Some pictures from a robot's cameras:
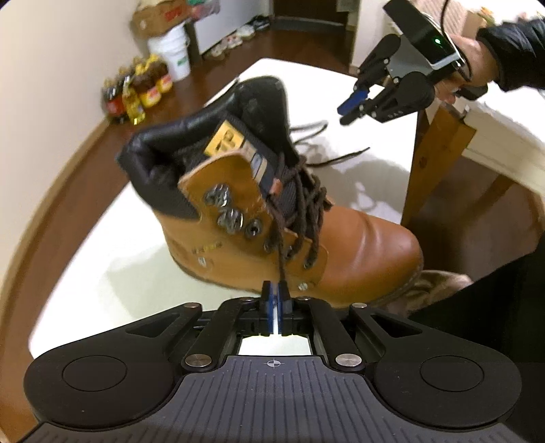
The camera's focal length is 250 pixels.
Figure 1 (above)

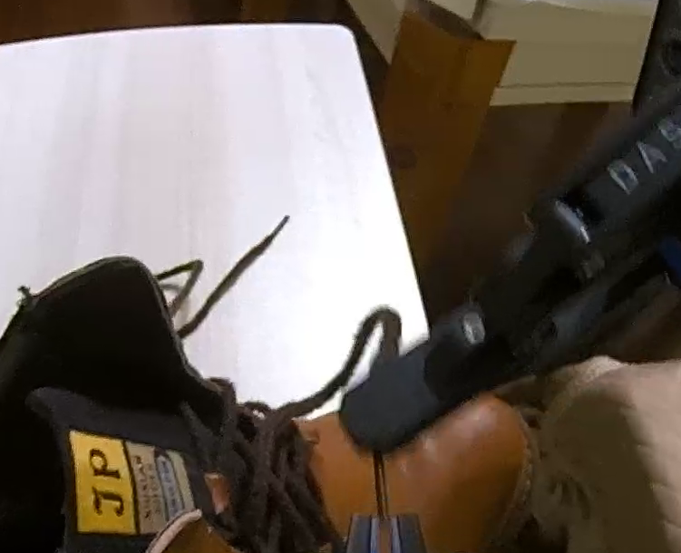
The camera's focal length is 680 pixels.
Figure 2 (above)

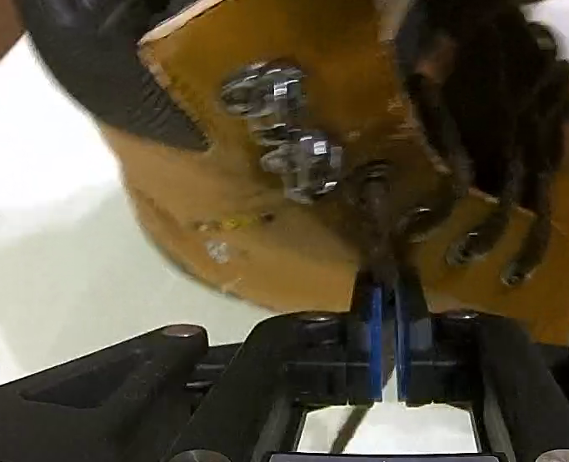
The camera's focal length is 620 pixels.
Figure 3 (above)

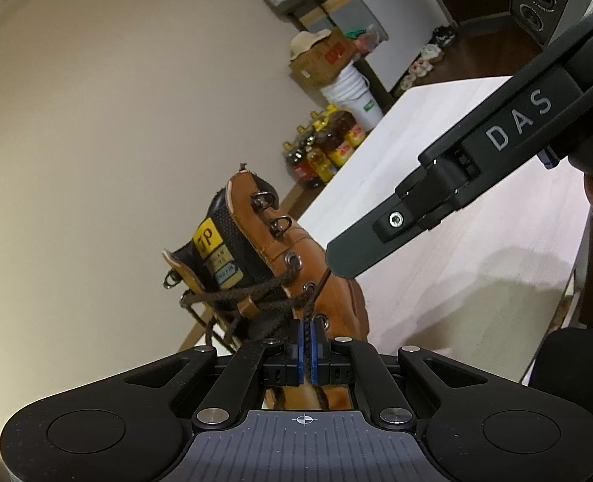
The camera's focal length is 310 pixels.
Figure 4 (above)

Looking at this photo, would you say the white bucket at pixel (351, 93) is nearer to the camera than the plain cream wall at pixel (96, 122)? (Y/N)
N
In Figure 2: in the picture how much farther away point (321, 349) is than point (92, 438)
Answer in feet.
0.7
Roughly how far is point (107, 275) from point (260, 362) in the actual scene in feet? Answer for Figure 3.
0.7
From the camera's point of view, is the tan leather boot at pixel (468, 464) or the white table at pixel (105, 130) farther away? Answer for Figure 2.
white table
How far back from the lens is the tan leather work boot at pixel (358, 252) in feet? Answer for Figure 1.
0.7
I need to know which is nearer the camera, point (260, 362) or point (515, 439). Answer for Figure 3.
point (515, 439)
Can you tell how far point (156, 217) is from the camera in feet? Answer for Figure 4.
5.8
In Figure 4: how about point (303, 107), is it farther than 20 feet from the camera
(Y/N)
N
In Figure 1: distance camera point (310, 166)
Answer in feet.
1.2
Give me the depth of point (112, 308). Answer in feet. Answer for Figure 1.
0.9
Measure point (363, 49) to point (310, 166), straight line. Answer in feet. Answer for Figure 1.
5.8
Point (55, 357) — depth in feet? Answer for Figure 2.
0.6
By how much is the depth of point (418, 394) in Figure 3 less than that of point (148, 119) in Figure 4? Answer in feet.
5.0
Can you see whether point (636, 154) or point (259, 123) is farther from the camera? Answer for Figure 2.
point (259, 123)
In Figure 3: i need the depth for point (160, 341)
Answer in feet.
0.3
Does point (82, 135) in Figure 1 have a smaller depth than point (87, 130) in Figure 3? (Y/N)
N
